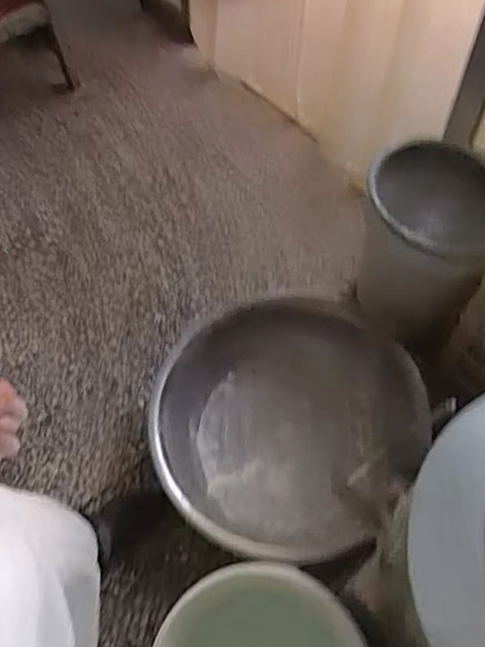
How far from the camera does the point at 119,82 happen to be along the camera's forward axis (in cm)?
200.9

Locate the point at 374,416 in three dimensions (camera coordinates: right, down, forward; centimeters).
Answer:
(30.9, 21.7, 137.8)

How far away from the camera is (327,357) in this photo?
144.2 centimetres

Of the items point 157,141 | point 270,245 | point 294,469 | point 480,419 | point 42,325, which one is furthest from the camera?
point 157,141

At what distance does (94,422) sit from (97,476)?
0.443 ft

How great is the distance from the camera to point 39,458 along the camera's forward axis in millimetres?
1383

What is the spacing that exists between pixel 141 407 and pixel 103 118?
3.444 ft

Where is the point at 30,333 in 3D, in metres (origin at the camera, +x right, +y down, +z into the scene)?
(-0.575, 0.027, 1.563)

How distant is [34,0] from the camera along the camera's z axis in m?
1.637

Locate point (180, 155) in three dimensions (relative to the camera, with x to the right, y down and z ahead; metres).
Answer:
(-0.212, -0.574, 1.970)

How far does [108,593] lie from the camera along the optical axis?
1228 millimetres

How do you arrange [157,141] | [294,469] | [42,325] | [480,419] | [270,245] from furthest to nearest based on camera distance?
[157,141], [270,245], [42,325], [294,469], [480,419]

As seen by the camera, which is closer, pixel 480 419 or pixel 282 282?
pixel 480 419

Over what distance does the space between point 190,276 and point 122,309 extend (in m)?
0.218

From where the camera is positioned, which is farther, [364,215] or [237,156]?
[237,156]

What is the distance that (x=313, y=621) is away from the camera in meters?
0.837

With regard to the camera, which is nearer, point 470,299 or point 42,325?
point 470,299

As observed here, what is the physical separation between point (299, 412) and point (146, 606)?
21.53 inches

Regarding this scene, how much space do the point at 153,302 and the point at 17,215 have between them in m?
0.526

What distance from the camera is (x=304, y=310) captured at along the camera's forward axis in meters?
1.412

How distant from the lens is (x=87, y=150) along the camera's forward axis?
6.060 ft

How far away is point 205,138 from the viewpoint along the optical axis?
78.23 inches

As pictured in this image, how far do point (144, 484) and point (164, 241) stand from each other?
701 mm
